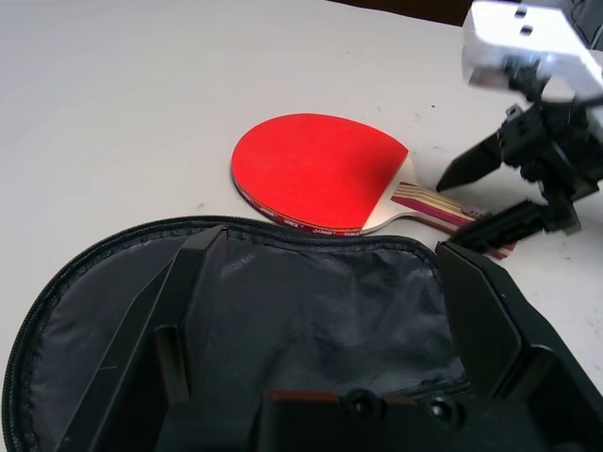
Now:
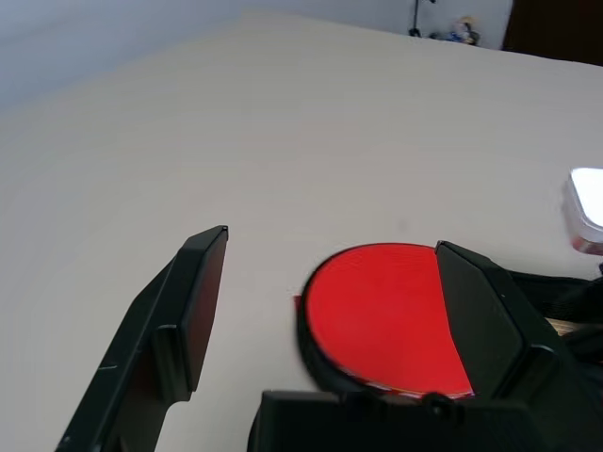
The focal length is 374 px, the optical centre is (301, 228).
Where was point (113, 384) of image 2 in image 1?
on the gripper
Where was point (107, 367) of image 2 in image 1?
on the gripper
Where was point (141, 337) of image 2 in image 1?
on the gripper
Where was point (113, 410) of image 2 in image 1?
on the gripper
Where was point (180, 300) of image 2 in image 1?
on the gripper
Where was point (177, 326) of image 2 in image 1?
on the gripper
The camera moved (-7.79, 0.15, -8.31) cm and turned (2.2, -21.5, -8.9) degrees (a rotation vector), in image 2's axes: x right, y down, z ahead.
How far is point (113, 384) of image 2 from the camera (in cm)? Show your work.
Same point in image 1: it moves with the camera, so can't triangulate
Depth: about 6.5 cm
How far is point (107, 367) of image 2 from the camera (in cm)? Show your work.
Same point in image 1: it moves with the camera, so can't triangulate
Depth: about 6.8 cm
